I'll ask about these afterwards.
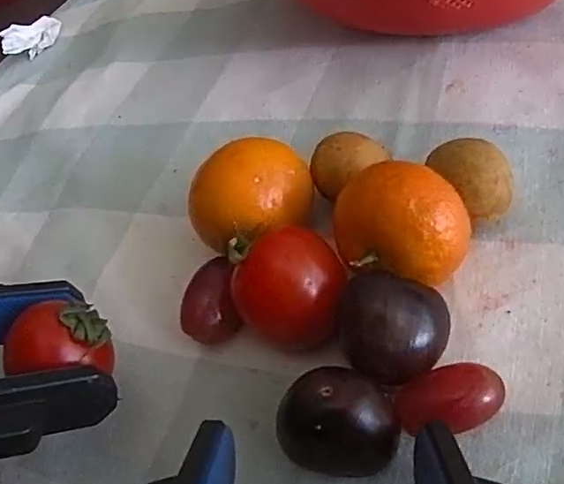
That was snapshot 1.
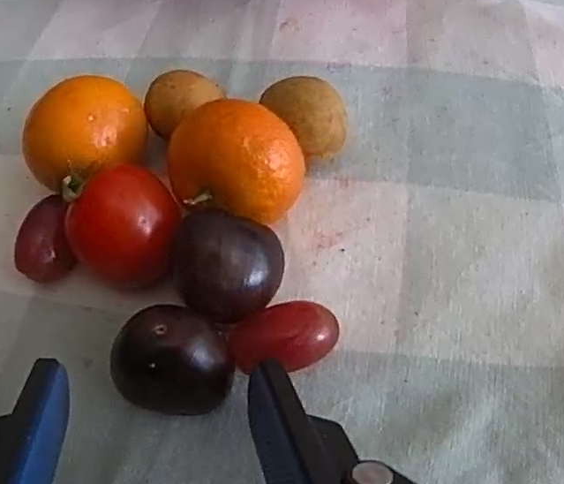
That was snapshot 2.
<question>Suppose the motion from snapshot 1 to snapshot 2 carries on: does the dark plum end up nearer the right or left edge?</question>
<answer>Left.</answer>
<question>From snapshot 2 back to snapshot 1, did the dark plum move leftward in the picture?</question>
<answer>No.</answer>
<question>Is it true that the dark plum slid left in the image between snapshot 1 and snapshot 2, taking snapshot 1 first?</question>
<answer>Yes.</answer>
